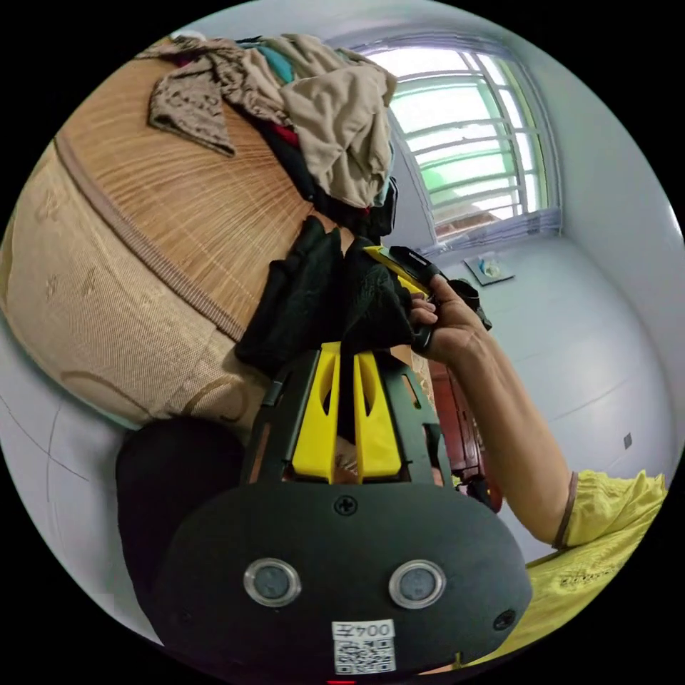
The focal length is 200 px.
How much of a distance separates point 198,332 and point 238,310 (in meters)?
0.05

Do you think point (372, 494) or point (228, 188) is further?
point (228, 188)

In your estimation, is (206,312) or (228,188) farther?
(228,188)

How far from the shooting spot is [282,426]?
72 mm

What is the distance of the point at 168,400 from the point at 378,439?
0.520 feet

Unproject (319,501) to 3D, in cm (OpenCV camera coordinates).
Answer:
(-0.7, 4.3, 4.6)

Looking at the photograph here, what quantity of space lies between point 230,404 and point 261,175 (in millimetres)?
356

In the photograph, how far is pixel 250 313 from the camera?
17.8cm

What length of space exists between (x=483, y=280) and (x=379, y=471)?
2.60 metres

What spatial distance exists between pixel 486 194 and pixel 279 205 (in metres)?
3.00

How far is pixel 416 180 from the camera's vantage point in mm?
1593

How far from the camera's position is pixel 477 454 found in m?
1.05

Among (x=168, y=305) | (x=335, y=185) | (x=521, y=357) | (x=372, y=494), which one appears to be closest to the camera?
(x=372, y=494)

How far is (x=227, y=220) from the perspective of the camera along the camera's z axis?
0.553 ft

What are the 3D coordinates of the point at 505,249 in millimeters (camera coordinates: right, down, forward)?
(2211, -1363, 2038)

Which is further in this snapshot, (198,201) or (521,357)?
(521,357)

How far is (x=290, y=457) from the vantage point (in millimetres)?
62

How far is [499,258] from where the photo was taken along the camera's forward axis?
6.549 feet

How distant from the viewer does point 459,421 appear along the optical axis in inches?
47.43

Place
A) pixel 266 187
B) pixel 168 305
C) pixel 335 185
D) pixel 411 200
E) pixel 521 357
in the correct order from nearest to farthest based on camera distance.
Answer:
1. pixel 168 305
2. pixel 266 187
3. pixel 335 185
4. pixel 521 357
5. pixel 411 200

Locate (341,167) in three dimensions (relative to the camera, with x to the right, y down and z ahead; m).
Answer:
(-0.009, -0.471, 0.397)

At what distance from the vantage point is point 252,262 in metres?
0.20

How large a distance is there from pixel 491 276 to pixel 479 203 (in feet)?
3.55
